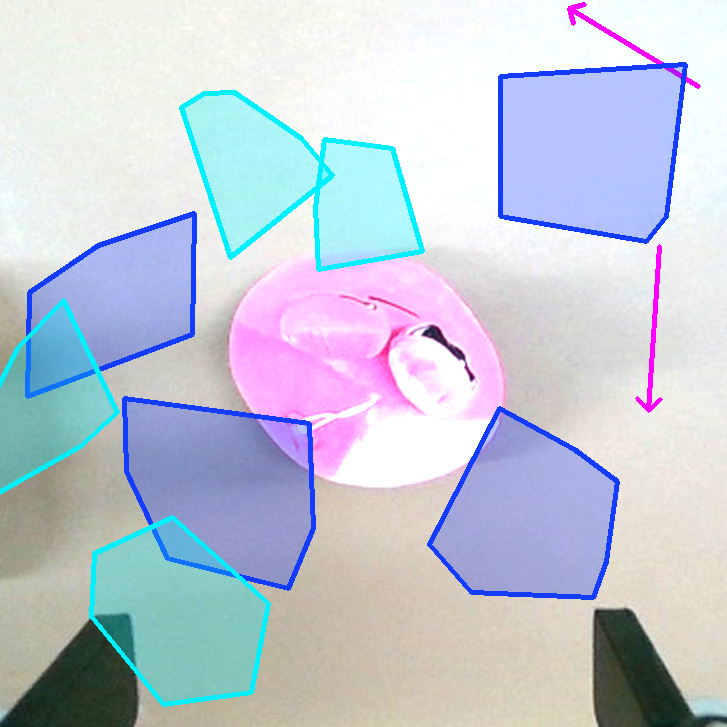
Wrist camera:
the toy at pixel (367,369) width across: 174 mm
